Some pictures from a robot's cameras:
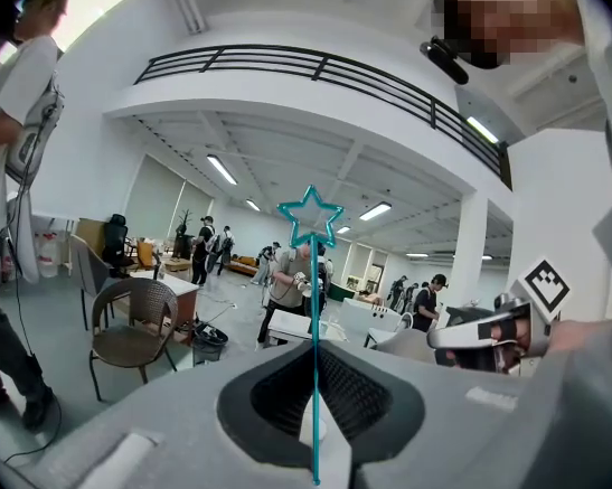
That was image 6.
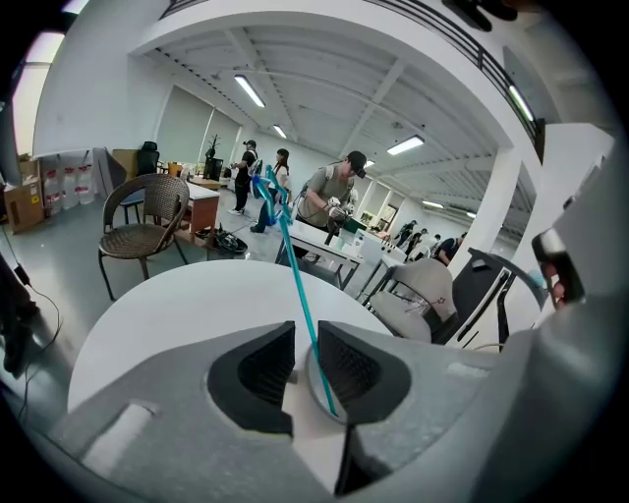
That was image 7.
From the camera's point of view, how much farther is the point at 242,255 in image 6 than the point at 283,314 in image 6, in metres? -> 3.36 metres behind.
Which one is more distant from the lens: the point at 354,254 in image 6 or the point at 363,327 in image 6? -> That's the point at 354,254 in image 6.
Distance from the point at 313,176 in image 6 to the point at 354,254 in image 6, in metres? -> They're about 2.47 metres apart.
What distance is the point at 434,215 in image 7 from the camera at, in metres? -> Close to 4.42 metres.
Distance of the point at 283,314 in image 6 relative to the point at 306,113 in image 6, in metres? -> They're about 1.97 metres apart.
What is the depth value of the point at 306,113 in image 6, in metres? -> Estimated at 1.40 metres.
